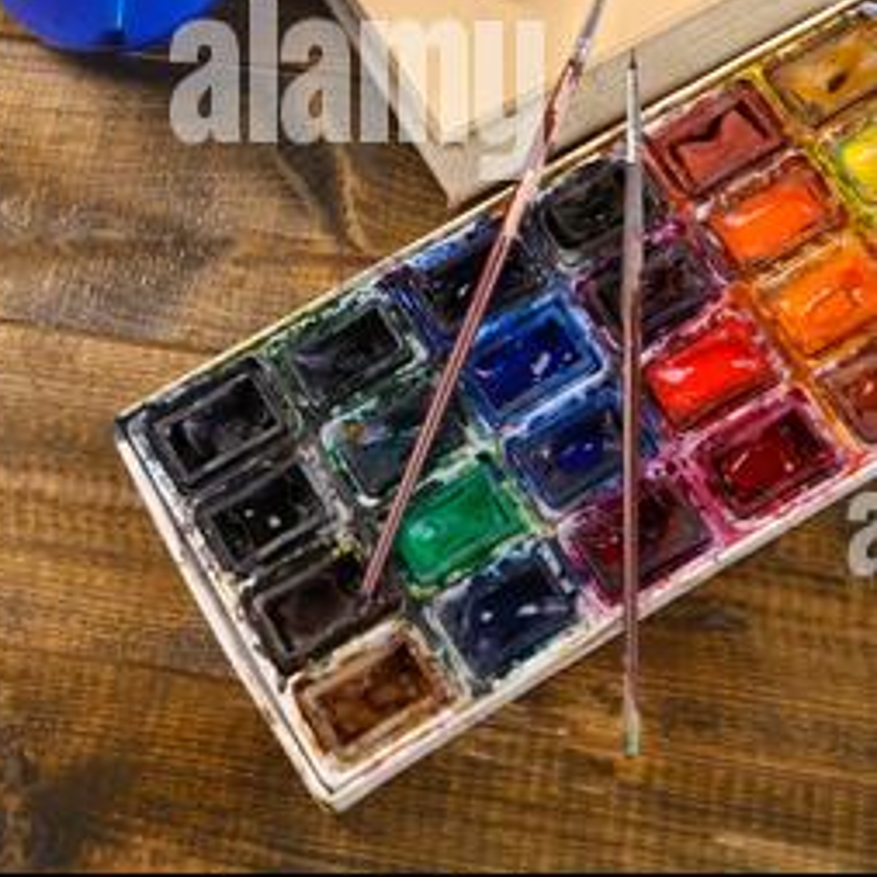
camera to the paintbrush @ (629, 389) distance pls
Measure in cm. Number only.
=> 90.3
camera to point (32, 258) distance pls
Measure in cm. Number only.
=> 99.0
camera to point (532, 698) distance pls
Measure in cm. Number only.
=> 93.2
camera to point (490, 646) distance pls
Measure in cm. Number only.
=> 91.3
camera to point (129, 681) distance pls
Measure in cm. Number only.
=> 94.1
